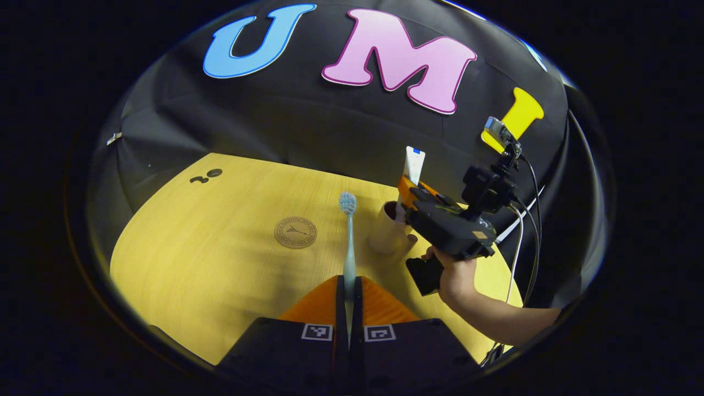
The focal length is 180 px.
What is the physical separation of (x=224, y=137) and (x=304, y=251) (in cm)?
50.8

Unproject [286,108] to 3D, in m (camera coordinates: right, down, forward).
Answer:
(-0.176, -0.289, 0.393)

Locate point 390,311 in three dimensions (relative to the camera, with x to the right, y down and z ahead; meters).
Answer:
(0.022, 0.071, 0.081)

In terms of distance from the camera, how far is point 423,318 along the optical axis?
0.231 m

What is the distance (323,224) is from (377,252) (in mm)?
138

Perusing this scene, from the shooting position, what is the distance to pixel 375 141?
18.87 inches

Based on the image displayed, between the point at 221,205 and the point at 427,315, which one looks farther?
the point at 221,205

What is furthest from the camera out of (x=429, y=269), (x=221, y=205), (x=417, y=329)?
(x=221, y=205)

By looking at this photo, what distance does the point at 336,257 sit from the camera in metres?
0.320

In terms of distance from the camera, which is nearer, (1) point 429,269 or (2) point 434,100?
(1) point 429,269

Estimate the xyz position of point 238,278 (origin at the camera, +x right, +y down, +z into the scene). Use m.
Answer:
(-0.186, 0.142, 0.221)

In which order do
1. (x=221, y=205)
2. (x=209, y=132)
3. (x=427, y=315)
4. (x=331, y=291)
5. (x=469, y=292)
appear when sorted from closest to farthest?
(x=331, y=291) < (x=469, y=292) < (x=427, y=315) < (x=221, y=205) < (x=209, y=132)

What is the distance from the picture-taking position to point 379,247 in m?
0.343

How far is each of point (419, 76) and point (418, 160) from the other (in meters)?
0.299

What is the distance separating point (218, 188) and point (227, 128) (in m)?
0.234

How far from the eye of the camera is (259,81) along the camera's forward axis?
0.306 meters

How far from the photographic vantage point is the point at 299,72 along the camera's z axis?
0.304m

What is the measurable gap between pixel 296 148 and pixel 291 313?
0.524 metres

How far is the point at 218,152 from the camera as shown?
0.499 meters

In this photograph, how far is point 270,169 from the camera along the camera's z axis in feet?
1.740

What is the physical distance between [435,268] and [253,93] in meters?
0.591

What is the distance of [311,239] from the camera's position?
343 mm

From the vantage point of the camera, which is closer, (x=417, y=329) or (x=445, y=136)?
(x=417, y=329)
